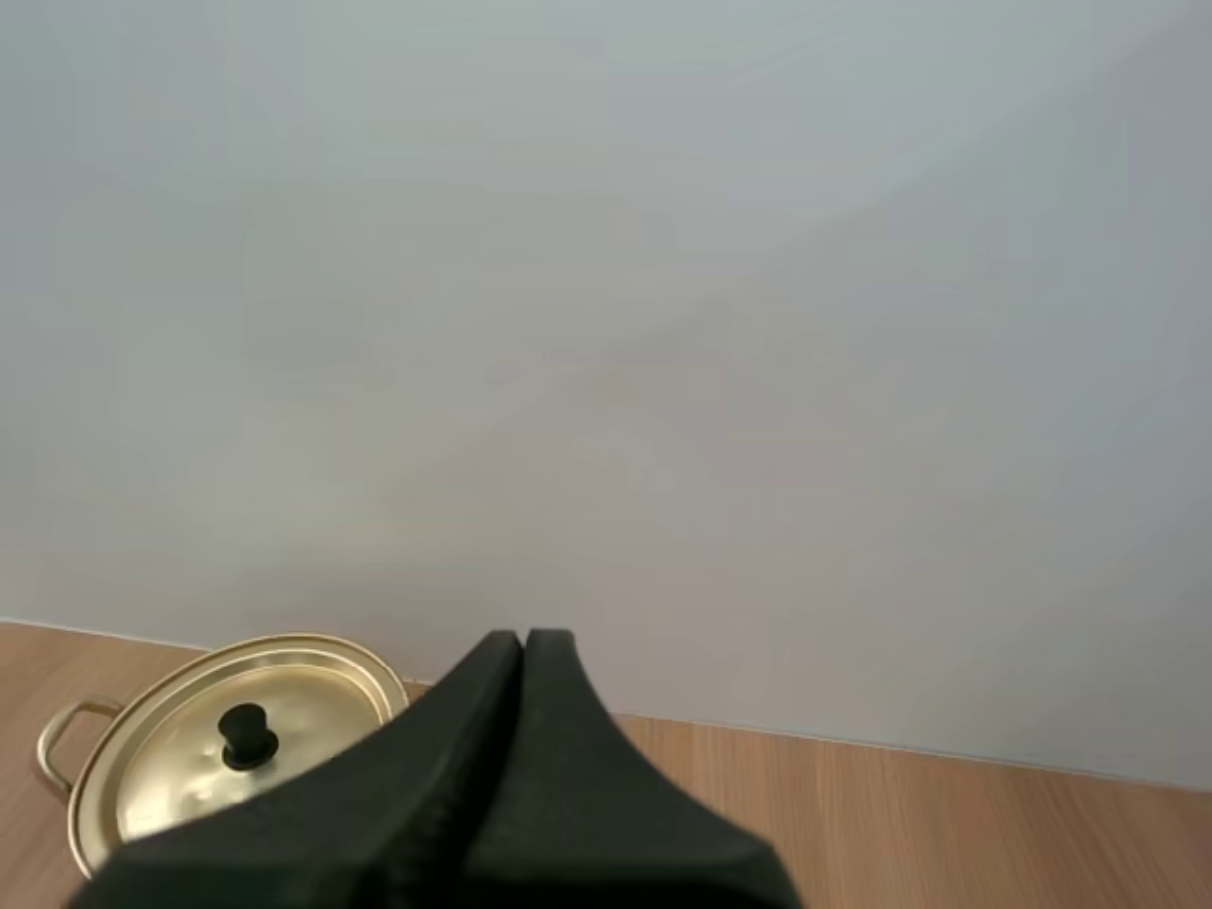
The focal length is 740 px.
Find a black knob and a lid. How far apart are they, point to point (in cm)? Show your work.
Black knob: pixel (250, 747), depth ≈ 38.3 cm
Lid: pixel (258, 711), depth ≈ 38.7 cm
Difference across the image ≈ 1.8 cm
Depth difference = 38.7 - 38.3 = 0.4 cm
Straight-line distance = sqrt(difference across the image^2 + depth difference^2) = sqrt(1.8^2 + 0.4^2) = 1.8 cm
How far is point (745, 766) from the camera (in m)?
0.486
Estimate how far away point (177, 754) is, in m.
0.397
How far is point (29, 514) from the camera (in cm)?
49.1
